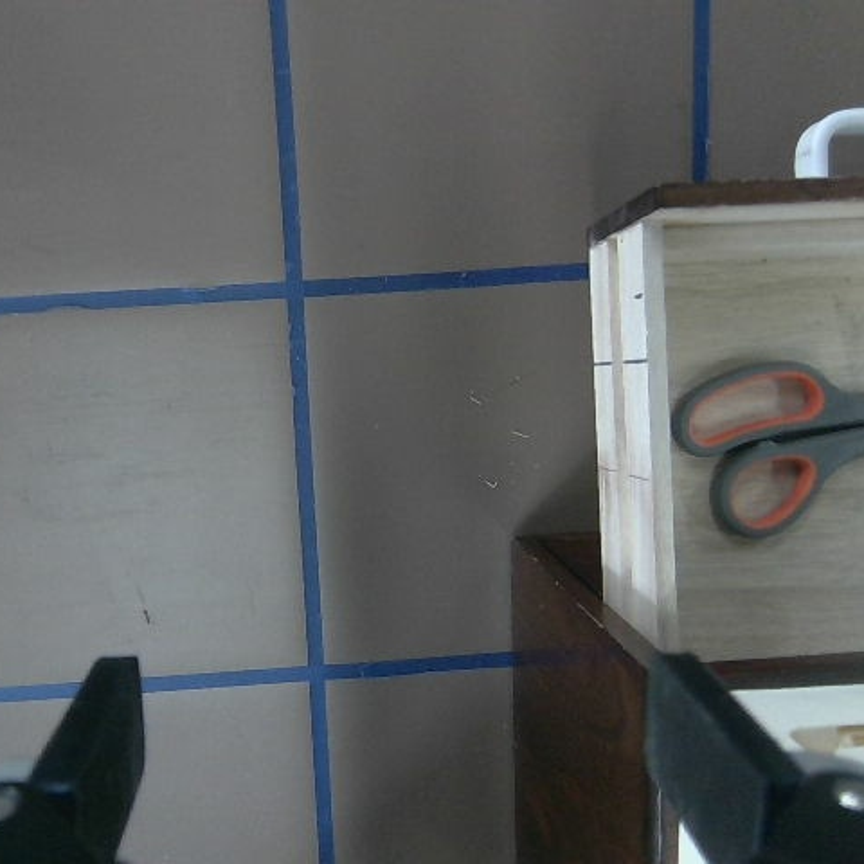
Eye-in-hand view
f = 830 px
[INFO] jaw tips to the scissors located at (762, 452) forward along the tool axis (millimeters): 241
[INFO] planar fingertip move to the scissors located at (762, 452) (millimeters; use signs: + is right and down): [196, -23]
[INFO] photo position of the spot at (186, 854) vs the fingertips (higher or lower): lower
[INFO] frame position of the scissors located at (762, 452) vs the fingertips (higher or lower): higher
